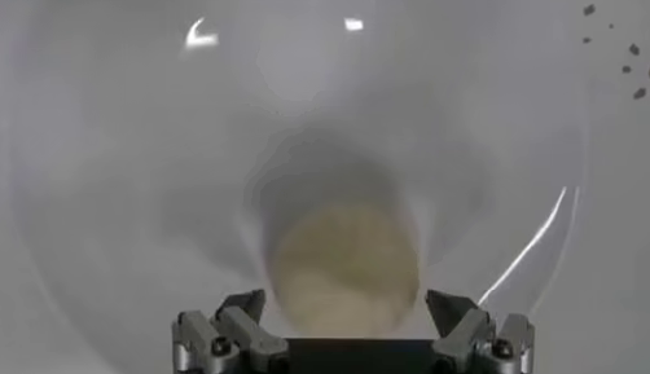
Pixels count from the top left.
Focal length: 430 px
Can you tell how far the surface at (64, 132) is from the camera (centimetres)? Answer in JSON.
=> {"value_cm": 23.3}
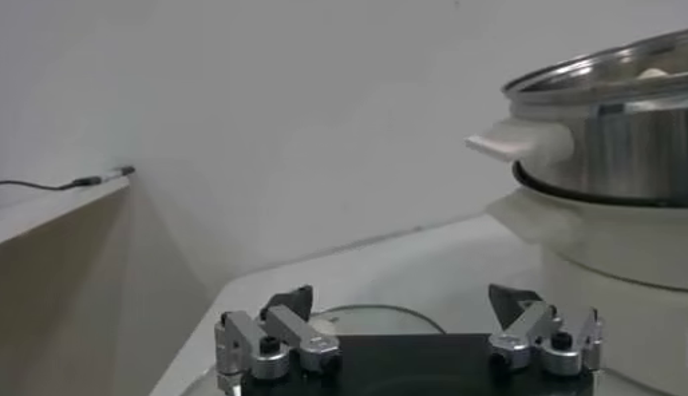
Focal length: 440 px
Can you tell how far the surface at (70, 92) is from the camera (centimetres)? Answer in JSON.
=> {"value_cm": 67.9}
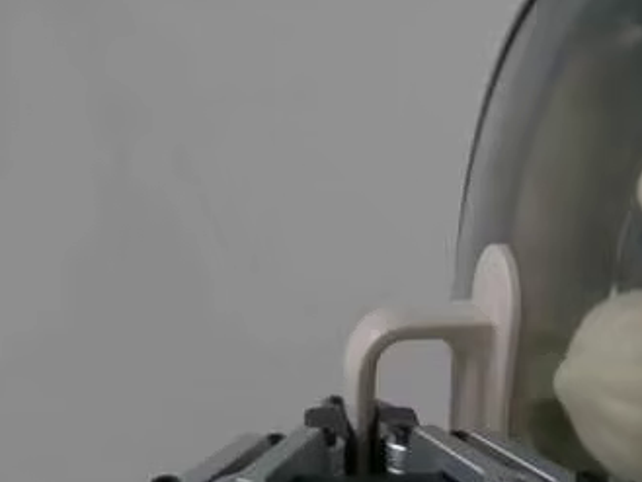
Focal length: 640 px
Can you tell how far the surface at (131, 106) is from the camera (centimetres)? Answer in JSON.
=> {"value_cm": 51.8}
